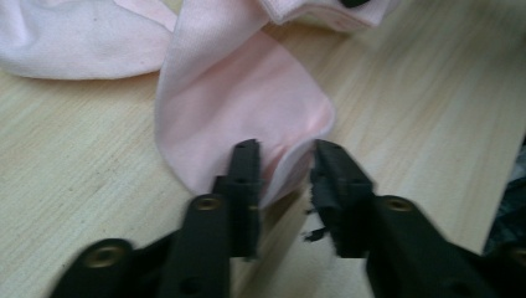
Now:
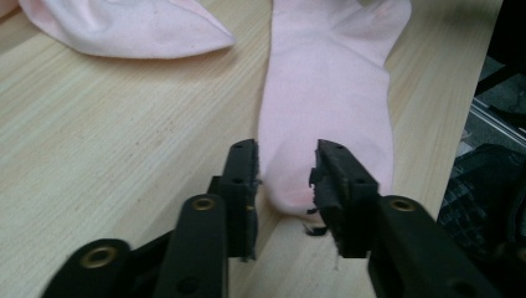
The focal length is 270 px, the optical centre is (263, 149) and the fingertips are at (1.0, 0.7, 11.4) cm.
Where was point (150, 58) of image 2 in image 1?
[92, 79]
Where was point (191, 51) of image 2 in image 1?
[141, 68]
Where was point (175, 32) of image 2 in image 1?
[119, 45]
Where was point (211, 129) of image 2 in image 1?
[164, 170]
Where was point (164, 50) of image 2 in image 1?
[106, 68]
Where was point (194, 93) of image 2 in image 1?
[148, 121]
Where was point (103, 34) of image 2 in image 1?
[28, 51]
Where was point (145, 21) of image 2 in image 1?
[82, 32]
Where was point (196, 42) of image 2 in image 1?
[147, 56]
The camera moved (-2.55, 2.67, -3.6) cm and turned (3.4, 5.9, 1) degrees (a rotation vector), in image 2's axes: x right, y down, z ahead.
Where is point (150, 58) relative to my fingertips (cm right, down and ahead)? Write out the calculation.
In image 1: (92, 79)
Lens distortion: small
Without the rotation = (92, 79) rotated by (-3.4, -5.9, -1) degrees = (52, 95)
Disparity in x = 52 − 150 = -98 px
Pixels from centre = 52 − 263 = -211 px
Depth = (focal length × move right − pixels from centre × move ahead) / disparity = (270 × (-2.55) − (-211) × (-3.6)) / (-98) = (-688.5 − 759.6) / (-98) = -1448.1 / (-98) = 14.8 cm
Right of the camera = (x − centre x) × depth / focal length = (150 − 263) × 14.8 / 270 = -6.2 cm
Down from the camera = (y − centre y) × depth / focal length = (58 − 149) × 14.8 / 270 = -5.0 cm
From the fingertips = (right, down, depth) − fingertips = (-6.2, -5.0, 14.8) − (1.0, 0.7, 11.4) = (-7.2, -5.7, 3.4) cm
Would closing now pinch that exact spot? no
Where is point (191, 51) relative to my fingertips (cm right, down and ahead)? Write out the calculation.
In image 1: (141, 68)
Lens distortion: small
Without the rotation = (141, 68) rotated by (-3.4, -5.9, -1) degrees = (107, 84)
Disparity in x = 107 − 191 = -84 px
Pixels from centre = 107 − 263 = -156 px
Depth = (focal length × move right − pixels from centre × move ahead) / disparity = (270 × (-2.55) − (-156) × (-3.6)) / (-84) = (-688.5 − 561.6) / (-84) = -1250.1 / (-84) = 14.9 cm
Right of the camera = (x − centre x) × depth / focal length = (191 − 263) × 14.9 / 270 = -4.0 cm
Down from the camera = (y − centre y) × depth / focal length = (51 − 149) × 14.9 / 270 = -5.4 cm
From the fingertips = (right, down, depth) − fingertips = (-4.0, -5.4, 14.9) − (1.0, 0.7, 11.4) = (-5.0, -6.1, 3.5) cm
Would closing now pinch that exact spot? no
